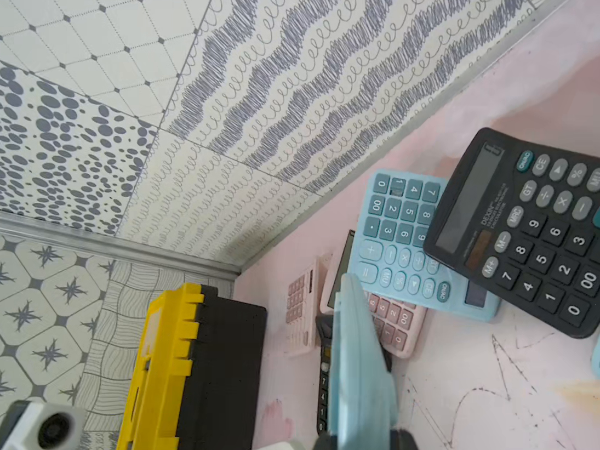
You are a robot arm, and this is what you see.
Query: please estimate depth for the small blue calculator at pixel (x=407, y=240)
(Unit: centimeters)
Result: 34.5 centimeters
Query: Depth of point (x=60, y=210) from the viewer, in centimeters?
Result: 76.9 centimeters
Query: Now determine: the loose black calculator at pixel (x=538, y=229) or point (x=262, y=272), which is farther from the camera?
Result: point (x=262, y=272)
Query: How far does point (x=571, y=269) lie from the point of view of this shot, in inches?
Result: 9.1 inches
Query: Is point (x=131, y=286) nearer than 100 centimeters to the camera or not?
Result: yes
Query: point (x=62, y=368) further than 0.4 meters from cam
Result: yes
